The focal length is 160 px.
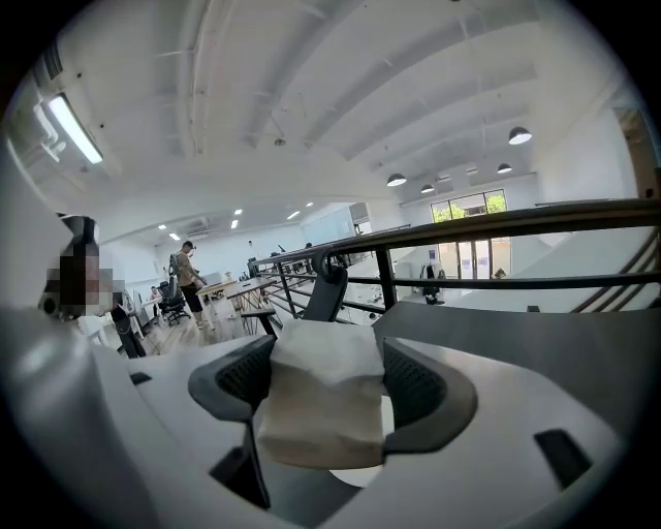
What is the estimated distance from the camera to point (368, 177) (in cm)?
518.9

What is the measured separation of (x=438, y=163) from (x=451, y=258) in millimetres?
4192

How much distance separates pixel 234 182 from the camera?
9.361ft

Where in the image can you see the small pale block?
(320, 404)

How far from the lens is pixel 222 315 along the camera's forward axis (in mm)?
3208

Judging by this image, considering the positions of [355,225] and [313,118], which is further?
[355,225]

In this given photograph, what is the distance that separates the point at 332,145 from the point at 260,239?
472.0 cm

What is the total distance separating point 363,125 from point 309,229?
418.0cm

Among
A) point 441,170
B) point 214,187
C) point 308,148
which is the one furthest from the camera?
point 441,170

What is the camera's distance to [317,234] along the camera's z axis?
6.203 metres

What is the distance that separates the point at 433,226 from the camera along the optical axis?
1.561 ft

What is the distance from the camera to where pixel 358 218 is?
5.693 meters

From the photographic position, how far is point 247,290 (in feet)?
5.444

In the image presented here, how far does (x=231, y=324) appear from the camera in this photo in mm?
2576

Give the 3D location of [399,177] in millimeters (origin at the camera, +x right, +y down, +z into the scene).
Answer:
(1776, -2219, 3524)

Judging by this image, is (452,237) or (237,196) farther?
(237,196)

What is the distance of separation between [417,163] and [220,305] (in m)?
8.467

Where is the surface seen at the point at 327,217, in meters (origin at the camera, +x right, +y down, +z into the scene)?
(-0.075, -1.802, 5.948)
